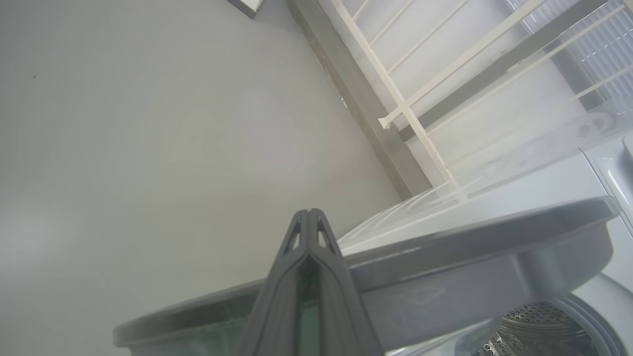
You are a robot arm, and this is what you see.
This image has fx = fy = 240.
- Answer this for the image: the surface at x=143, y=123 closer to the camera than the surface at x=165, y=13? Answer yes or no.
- yes
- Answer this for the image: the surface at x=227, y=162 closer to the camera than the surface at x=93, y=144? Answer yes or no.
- no
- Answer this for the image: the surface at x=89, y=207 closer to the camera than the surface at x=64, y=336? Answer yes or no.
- no
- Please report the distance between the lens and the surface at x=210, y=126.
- 733 mm
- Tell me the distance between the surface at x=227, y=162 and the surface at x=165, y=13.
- 593 mm
